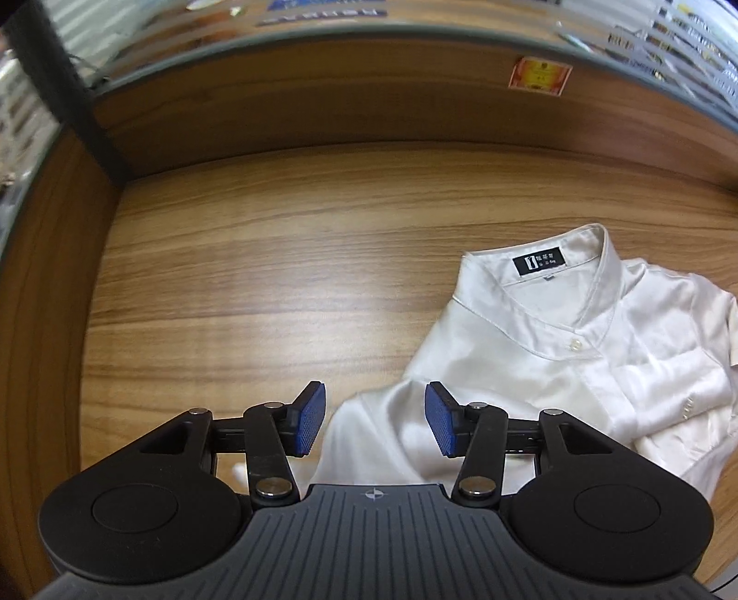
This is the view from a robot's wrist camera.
(1) Please compute the straight-line distance between the table @ (x=276, y=258) and the point at (x=337, y=277).
(A) 0.009 metres (B) 0.052 metres (C) 0.016 metres (D) 0.028 metres
Solution: B
(2) Estimate depth: the point at (x=544, y=63).
(A) 0.222 metres (B) 0.323 metres
Solution: A
(3) What is the distance between the camera and the table @ (x=276, y=258)?
(A) 0.264 metres (B) 0.417 metres
Solution: A
(4) What is the distance between the camera and the point at (x=82, y=330)?
(A) 0.601 metres (B) 0.373 metres (C) 0.232 metres
Solution: C
(5) How far is the point at (x=574, y=345) from me, looking through this camera?
(A) 0.130 metres (B) 0.233 metres
Solution: B
